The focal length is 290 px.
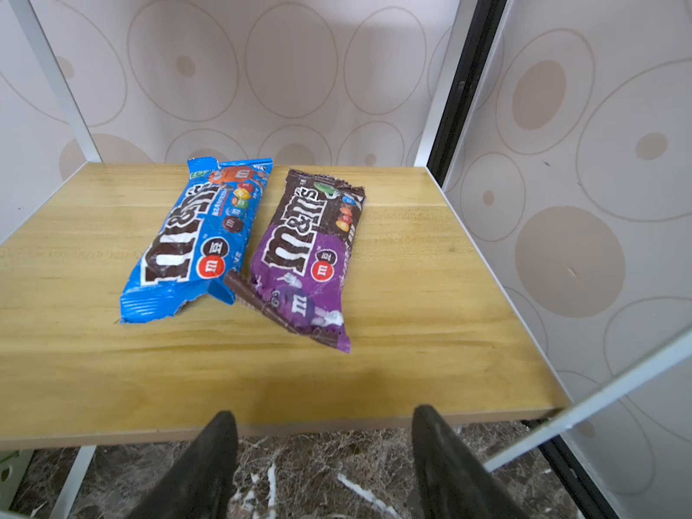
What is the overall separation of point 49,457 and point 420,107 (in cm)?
51.6

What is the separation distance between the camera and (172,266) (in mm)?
136

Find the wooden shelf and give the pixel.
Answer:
(45,351)

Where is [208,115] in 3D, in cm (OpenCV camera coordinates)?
(-16.1, -15.7, 32.5)

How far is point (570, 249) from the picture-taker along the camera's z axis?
300 mm

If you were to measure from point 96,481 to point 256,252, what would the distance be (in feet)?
0.76

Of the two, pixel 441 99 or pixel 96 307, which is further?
pixel 441 99

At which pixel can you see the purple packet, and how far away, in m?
(305, 256), 0.147 m

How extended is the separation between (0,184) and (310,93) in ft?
1.21

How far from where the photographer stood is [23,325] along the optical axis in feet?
0.41

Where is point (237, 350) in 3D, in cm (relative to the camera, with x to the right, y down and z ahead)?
(-5.0, 3.8, 12.8)

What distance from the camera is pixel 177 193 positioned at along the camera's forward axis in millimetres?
206

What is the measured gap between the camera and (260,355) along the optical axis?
0.419ft

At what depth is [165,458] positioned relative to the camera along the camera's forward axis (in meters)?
0.23

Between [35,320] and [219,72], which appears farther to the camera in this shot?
[219,72]

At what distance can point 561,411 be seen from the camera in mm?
125

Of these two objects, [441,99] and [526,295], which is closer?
[441,99]

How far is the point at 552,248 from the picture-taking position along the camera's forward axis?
1.039 ft

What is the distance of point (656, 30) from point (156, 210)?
14.67 inches
